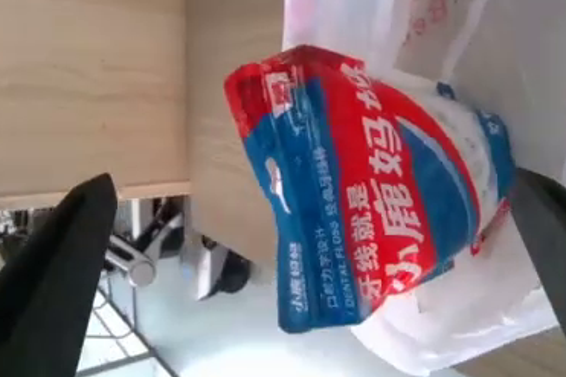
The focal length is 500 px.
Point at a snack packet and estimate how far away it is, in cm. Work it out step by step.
Pixel: (382, 164)
Edge pixels: (353, 58), (407, 289)
Apparent size = √((407 - 353)² + (289 - 58)²) = 237 px
Physical size ≈ 13.3 cm
Depth = focal length · physical size / apparent size = 500 · 13.3 / 237 = 28.1 cm
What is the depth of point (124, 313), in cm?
342.6
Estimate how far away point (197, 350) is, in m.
2.505
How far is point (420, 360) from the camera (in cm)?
29.4
